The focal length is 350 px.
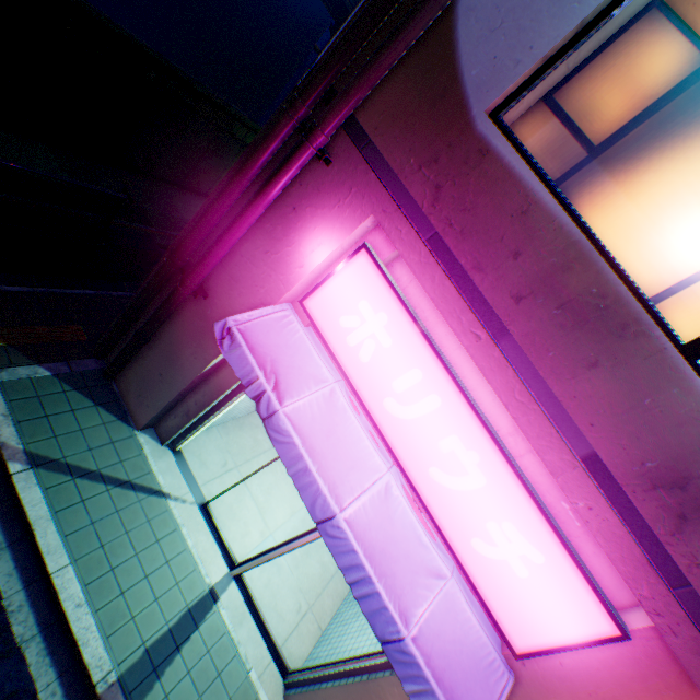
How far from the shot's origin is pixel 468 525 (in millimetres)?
3758

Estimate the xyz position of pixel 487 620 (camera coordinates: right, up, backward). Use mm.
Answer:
(1606, -3166, -4094)

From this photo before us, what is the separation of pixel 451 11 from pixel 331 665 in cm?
822

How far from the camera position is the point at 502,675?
3.80 meters

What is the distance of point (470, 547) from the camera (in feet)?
12.4

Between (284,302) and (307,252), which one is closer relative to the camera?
(307,252)

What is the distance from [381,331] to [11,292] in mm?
6273

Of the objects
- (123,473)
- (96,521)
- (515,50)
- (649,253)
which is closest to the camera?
(515,50)

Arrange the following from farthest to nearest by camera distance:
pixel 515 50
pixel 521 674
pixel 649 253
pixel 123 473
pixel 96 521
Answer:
pixel 123 473 → pixel 96 521 → pixel 521 674 → pixel 649 253 → pixel 515 50

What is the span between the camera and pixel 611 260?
9.92ft

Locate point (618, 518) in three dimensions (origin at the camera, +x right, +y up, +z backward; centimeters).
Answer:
(237, -149, -309)

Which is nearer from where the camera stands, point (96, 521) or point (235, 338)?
point (235, 338)

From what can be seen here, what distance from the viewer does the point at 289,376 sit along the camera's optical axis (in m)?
4.33

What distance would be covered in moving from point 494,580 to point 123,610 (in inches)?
187

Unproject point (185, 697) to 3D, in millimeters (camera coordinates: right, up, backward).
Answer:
(-2181, -4600, -4637)

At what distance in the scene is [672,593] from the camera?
2.98m

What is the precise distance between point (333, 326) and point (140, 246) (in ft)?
17.5

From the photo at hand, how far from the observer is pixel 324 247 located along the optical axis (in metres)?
4.12

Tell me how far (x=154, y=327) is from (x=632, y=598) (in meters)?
6.59

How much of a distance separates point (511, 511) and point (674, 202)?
328 cm

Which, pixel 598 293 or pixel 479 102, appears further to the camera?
pixel 479 102

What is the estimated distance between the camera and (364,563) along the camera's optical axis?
142 inches

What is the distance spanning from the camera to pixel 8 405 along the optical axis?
494 cm
